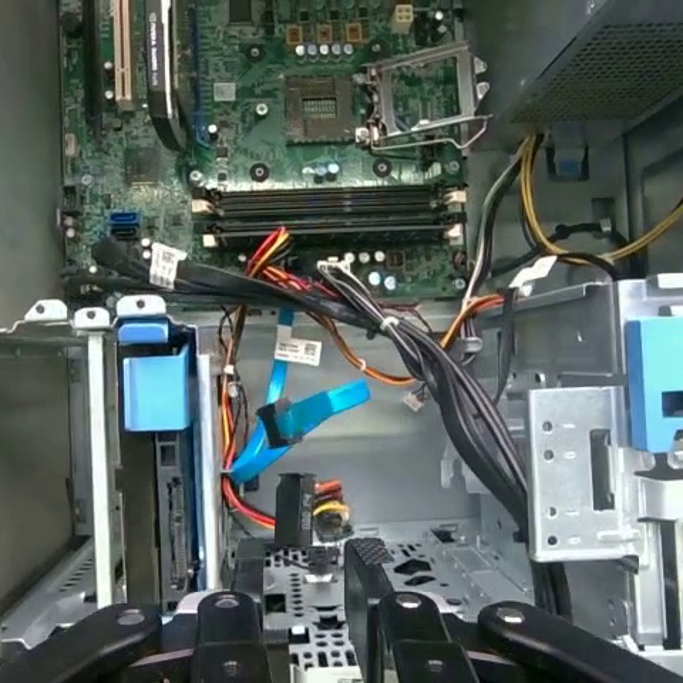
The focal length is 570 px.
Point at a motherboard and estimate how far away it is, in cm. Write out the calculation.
Location: (225, 121)
Edges: (64, 150), (466, 150)
Size in the image = 466 - 64 = 402 px
Real size ≈ 24.4 cm
Distance from the camera = focal length * real size / size in the image = 570 * 24.4 / 402 = 34.6 cm
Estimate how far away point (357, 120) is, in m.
0.344
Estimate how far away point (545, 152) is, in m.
0.354
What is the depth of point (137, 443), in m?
0.205
